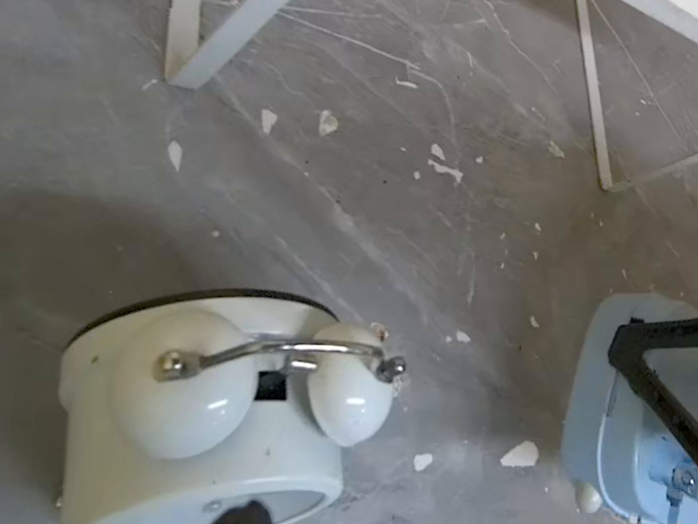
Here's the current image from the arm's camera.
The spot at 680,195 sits 49.3 centimetres from the camera.
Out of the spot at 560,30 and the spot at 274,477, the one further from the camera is the spot at 560,30.
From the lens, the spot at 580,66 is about 45.4 centimetres away.
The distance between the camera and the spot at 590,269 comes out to 41.3 centimetres.
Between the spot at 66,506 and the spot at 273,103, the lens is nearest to the spot at 66,506.
